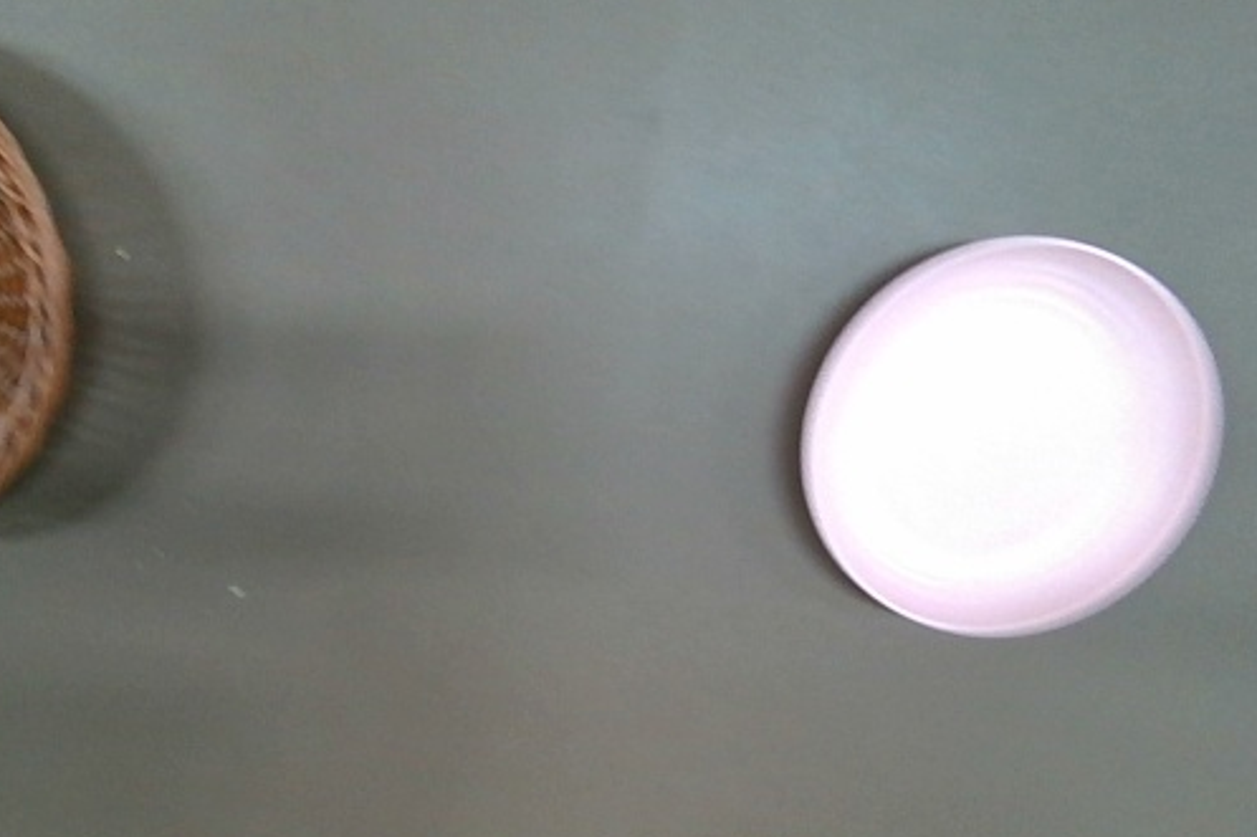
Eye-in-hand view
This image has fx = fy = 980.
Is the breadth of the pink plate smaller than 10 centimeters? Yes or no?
no

